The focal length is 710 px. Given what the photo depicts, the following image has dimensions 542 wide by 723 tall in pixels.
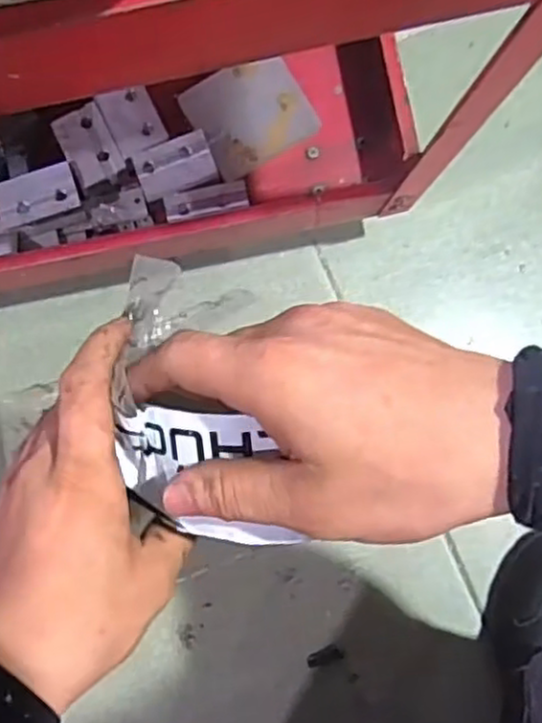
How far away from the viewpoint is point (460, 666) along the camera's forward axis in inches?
26.54

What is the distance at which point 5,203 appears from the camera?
23.51 inches

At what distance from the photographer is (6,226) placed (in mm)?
603

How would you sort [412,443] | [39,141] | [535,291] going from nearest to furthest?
[412,443]
[39,141]
[535,291]

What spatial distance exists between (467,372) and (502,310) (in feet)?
1.669

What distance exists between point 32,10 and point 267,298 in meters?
0.430

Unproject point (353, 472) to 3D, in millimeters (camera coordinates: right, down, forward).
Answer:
(26, 36, 233)

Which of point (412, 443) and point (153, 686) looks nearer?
point (412, 443)

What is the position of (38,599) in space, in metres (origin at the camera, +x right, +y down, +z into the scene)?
(-0.089, 0.091, 0.256)

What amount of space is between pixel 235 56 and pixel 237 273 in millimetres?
375

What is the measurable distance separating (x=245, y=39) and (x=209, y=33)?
0.73 inches

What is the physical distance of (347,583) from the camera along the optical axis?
26.57 inches

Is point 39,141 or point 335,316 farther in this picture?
point 39,141

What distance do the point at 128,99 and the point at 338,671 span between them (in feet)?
1.823

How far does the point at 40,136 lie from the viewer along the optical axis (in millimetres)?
623

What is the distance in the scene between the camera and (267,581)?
66.7cm

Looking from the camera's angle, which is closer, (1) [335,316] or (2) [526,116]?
(1) [335,316]

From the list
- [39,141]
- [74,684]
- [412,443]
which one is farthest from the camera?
[39,141]

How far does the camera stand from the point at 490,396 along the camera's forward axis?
23.4 centimetres

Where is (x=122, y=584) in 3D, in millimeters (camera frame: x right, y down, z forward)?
(-60, 90, 273)

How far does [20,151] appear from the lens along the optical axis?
0.617 metres

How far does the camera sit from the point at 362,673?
0.666 m

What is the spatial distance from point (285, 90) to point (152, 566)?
1.615 feet
